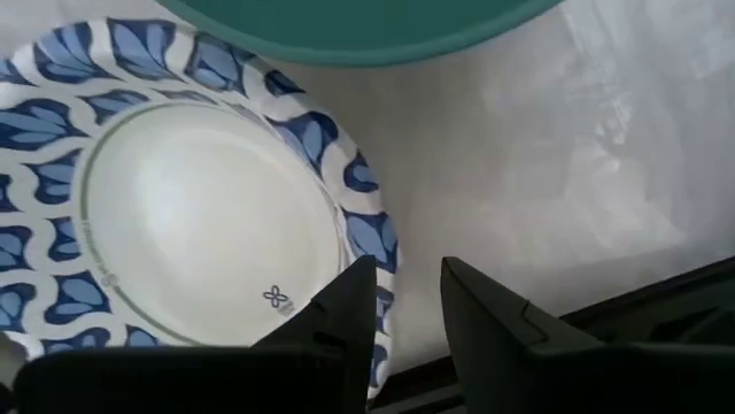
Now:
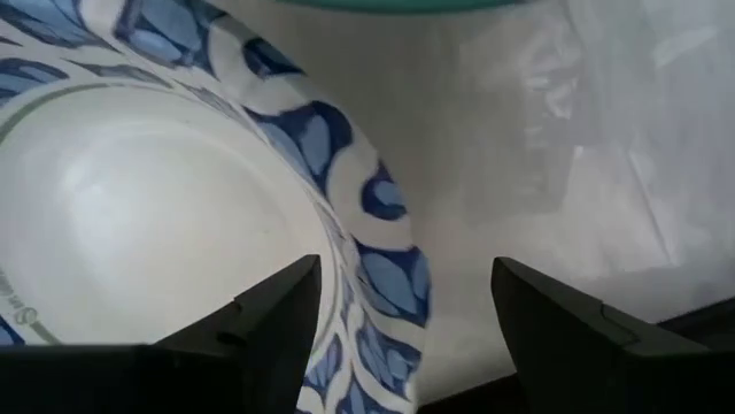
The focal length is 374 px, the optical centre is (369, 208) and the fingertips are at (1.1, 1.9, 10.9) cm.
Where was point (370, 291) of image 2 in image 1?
[355, 248]
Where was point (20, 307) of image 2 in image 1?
[106, 273]
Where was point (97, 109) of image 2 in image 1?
[164, 121]
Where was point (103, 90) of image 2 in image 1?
[171, 108]
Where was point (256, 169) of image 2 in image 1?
[276, 163]
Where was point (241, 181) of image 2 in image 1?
[265, 172]
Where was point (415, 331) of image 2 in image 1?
[387, 276]
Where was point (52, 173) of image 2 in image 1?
[133, 170]
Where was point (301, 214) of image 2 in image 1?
[310, 198]
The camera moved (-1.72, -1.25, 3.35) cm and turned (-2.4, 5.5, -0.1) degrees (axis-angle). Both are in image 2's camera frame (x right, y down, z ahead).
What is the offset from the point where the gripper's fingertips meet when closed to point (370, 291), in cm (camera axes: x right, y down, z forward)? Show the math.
Match in image 1: (355, 248)
Lens distortion: small
Corrected for the turn = (355, 248) rotated by (2.4, -5.5, 0.1) degrees = (319, 232)
Disparity in y = 232 - 291 = -59 px
Pixels from centre = 232 - 208 = 24 px
Depth = (focal length * move down - pixels from centre * move ahead) / disparity = (374 * (-1.25) - 24 * 3.35) / (-59) = (-467.5 - 80.4) / (-59) = -547.9 / (-59) = 9.3 cm
Right of the camera = (x - centre x) * depth / focal length = (370 - 369) * 9.3 / 374 = 0.0 cm
Down from the camera = (y - centre y) * depth / focal length = (291 - 208) * 9.3 / 374 = 2.1 cm
Offset = (right, down, depth) - fingertips = (0.0, 2.1, 9.3) - (1.1, 1.9, 10.9) = (-1.1, 0.2, -1.6) cm
Is that point where the fingertips would close? yes
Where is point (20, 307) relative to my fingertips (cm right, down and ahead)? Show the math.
Match in image 1: (106, 273)
Lens distortion: small
Corrected for the turn = (106, 273) rotated by (2.4, -5.5, 0.1) degrees = (50, 261)
Disparity in y = 261 - 307 = -46 px
Pixels from centre = 261 - 208 = 53 px
Depth = (focal length * move down - pixels from centre * move ahead) / disparity = (374 * (-1.25) - 53 * 3.35) / (-46) = (-467.5 - 177.55) / (-46) = -645.05 / (-46) = 14.0 cm
Right of the camera ~ -13.3 cm
Down from the camera ~ 3.8 cm
Offset = (right, down, depth) - fingertips = (-13.3, 3.8, 14.0) - (1.1, 1.9, 10.9) = (-14.4, 1.9, 3.1) cm
Is that point where the fingertips would close? no
